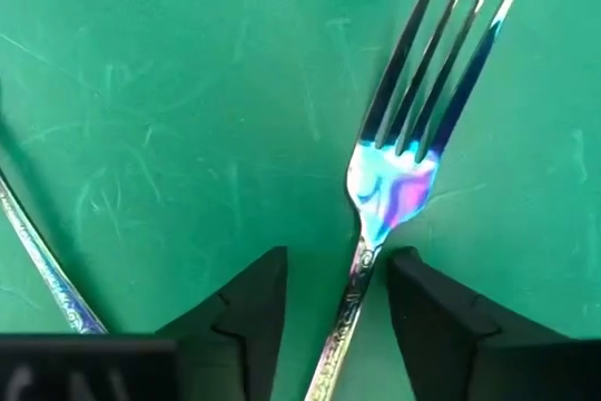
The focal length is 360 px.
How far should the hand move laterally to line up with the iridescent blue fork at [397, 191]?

1.5 centimeters to the right.

